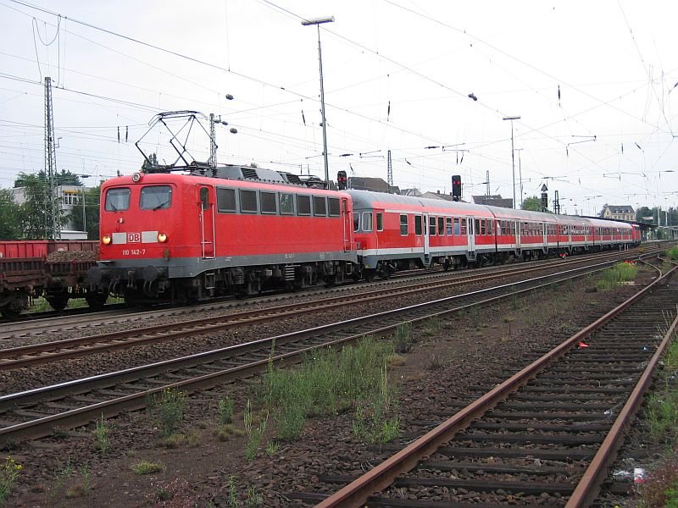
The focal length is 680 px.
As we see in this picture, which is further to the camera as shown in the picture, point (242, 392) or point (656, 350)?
point (656, 350)

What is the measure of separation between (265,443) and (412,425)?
143 cm

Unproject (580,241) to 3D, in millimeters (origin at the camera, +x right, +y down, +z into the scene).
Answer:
(20566, -1045, 57438)

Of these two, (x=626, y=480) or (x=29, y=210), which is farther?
(x=29, y=210)

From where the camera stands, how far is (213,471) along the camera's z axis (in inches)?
221

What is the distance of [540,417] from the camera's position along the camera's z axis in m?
6.69

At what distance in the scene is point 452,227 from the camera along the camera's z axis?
32.7m

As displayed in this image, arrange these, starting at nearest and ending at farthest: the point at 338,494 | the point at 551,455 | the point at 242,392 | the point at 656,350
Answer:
1. the point at 338,494
2. the point at 551,455
3. the point at 242,392
4. the point at 656,350

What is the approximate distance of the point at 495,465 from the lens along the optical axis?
5277 millimetres

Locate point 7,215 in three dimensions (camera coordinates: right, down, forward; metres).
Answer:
(-28.54, -3.32, 58.12)

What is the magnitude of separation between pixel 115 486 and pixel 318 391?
3.10 metres

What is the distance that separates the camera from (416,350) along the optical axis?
11.5m

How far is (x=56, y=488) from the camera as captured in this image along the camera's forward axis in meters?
5.21

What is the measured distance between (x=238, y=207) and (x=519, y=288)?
9.98 metres

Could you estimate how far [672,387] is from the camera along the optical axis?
7.73 meters

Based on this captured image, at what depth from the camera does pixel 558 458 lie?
5449mm

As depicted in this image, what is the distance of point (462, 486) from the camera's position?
4871mm

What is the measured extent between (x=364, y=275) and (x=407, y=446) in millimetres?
21490

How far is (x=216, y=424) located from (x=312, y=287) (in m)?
16.4

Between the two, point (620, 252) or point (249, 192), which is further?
point (620, 252)

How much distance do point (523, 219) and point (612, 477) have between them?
39.6 meters

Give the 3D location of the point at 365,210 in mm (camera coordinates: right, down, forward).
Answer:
(1009, -1649, 25531)

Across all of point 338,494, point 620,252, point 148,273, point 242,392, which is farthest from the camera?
point 620,252
